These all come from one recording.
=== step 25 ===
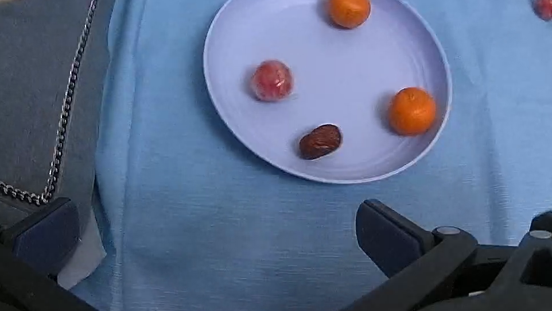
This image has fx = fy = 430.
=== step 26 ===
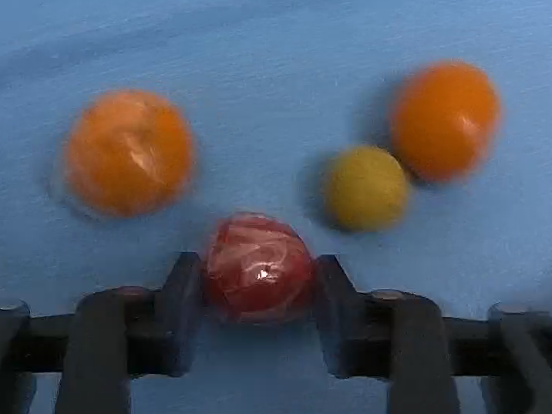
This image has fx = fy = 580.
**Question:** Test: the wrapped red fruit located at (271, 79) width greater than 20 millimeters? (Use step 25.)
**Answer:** yes

